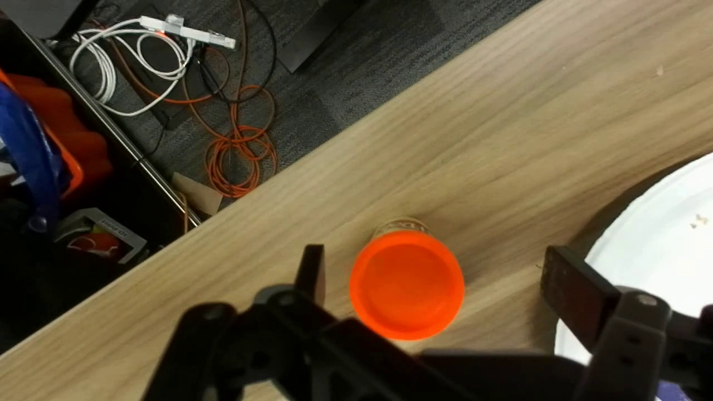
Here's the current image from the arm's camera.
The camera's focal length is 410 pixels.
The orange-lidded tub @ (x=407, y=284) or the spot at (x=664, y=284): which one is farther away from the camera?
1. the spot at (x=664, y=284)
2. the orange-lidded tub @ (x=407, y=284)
1
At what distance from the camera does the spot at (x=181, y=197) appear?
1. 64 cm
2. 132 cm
2
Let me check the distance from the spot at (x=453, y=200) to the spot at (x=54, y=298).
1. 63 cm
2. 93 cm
2
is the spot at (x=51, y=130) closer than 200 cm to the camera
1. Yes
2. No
1
